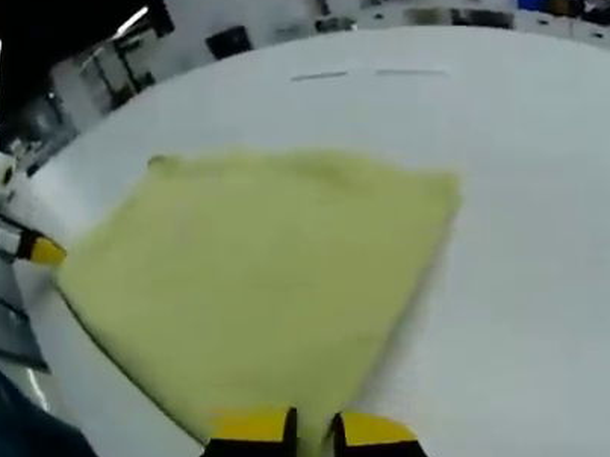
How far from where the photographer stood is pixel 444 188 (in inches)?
8.17

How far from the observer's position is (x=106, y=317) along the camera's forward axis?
194 millimetres

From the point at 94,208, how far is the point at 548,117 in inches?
23.60

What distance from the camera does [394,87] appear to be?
1.308ft

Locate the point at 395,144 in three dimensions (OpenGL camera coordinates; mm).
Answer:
(80, 77, -274)

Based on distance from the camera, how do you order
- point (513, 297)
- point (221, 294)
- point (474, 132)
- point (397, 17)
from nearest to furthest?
point (513, 297)
point (221, 294)
point (474, 132)
point (397, 17)

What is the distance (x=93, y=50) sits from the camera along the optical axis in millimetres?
4475

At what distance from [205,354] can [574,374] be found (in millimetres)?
185

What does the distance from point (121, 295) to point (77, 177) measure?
633mm

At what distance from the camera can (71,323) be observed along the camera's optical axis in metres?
0.221

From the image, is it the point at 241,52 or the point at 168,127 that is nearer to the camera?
the point at 168,127

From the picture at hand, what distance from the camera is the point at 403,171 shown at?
9.20 inches

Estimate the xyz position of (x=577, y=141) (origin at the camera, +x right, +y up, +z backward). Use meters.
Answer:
(0.253, 0.093, -0.214)

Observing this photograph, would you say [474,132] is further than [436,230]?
Yes

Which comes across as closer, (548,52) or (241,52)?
(548,52)

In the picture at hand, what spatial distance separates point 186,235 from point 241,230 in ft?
0.175

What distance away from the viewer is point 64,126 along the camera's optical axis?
176.99 inches

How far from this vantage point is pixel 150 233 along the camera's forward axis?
273mm

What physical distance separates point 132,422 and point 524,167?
319mm

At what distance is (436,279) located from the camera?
0.157m

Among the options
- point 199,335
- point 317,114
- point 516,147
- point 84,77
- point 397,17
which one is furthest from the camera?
point 84,77

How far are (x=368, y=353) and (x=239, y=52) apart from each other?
2988 millimetres

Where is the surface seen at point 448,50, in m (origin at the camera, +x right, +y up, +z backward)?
(0.278, 0.364, -0.524)
